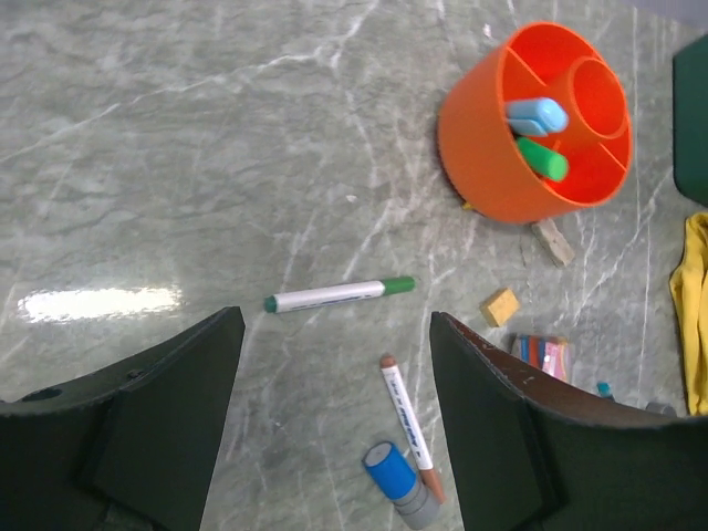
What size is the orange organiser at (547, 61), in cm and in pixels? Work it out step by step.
Real size ≈ 14.5 cm
Opposite edges: (480, 63), (594, 205)
Size in the image = √((594 - 480)² + (205 - 63)²) = 182 px
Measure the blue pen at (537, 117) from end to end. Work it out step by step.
Real size ≈ 4.1 cm
Opposite edges: (507, 117), (568, 117)
Size in the image = 568 - 507 = 61 px
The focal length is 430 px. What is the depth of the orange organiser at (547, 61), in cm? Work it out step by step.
Depth = focal length · real size / size in the image = 430 · 14.5 / 182 = 34.3 cm
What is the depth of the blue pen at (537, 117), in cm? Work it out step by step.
Depth = focal length · real size / size in the image = 430 · 4.1 / 61 = 28.9 cm
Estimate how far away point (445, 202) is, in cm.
39.1
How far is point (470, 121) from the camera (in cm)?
32.8
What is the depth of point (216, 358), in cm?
12.4
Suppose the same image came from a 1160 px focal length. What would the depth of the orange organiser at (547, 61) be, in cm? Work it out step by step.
Depth = focal length · real size / size in the image = 1160 · 14.5 / 182 = 92.4 cm
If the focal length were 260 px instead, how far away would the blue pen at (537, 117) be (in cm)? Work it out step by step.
Depth = focal length · real size / size in the image = 260 · 4.1 / 61 = 17.5 cm
